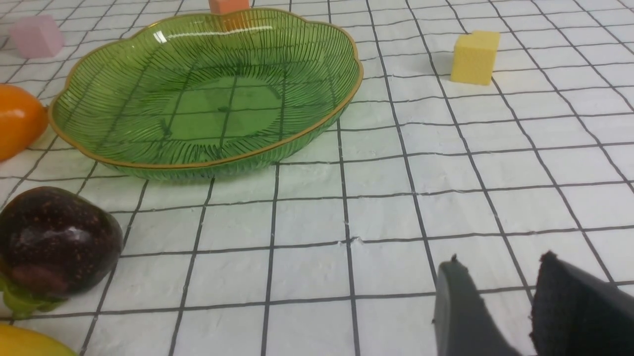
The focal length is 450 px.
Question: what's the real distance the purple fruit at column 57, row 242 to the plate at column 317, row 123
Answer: 169 mm

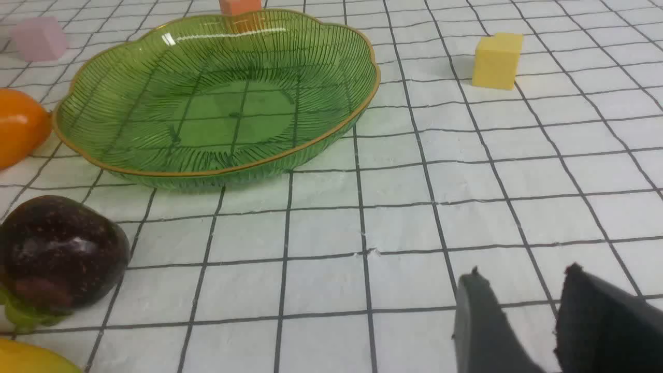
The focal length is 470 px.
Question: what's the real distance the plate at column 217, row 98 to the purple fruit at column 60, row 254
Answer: 224 mm

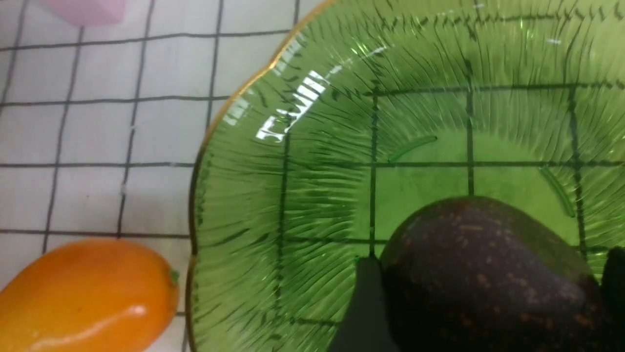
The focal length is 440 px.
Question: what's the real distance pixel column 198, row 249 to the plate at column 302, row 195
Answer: 62 mm

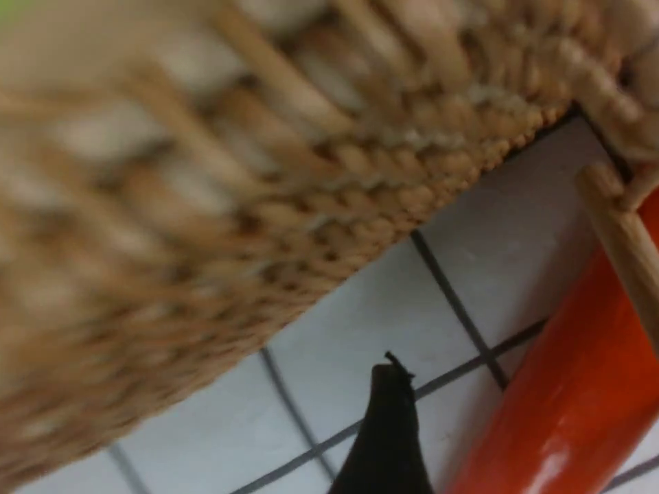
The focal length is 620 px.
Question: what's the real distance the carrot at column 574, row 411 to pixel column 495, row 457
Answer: 19 mm

